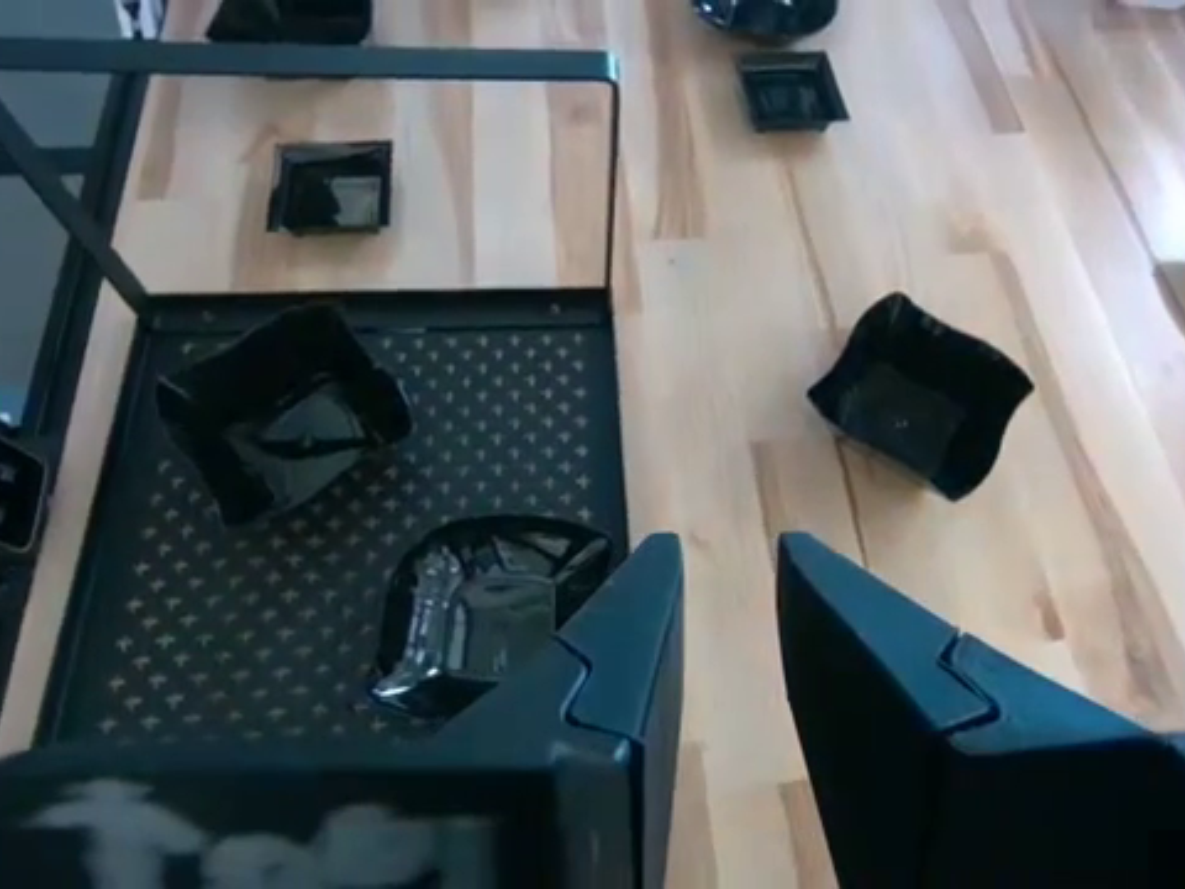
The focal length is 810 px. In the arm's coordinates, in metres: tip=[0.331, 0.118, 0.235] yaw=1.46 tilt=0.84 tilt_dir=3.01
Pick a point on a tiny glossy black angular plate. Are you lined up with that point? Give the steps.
Tiny glossy black angular plate: pixel (332, 174)
Where the gripper would land, going straight down: (680, 767)
Gap right in the image ~ -0.191 m
Gap up in the image ~ 0.298 m
Image right, in the arm's axes = (cos(yaw), sin(yaw)) = (cos(1.46), sin(1.46)) = (0.111, 0.994)
Image up, in the arm's axes = (-sin(yaw), cos(yaw)) = (-0.994, 0.111)
Move = gap right * image right + gap up * image up = -0.191 * (0.111, 0.994) + 0.298 * (-0.994, 0.111) = (-0.317, -0.157) m
New position = tip + move = (0.331, 0.118) + (-0.317, -0.157) = (0.014, -0.039) m
Length of the move = sqrt((-0.317)**2 + (-0.157)**2) = 0.354 m
Lined up (within 0.02 m)? 0.354 >= 0.02, so no
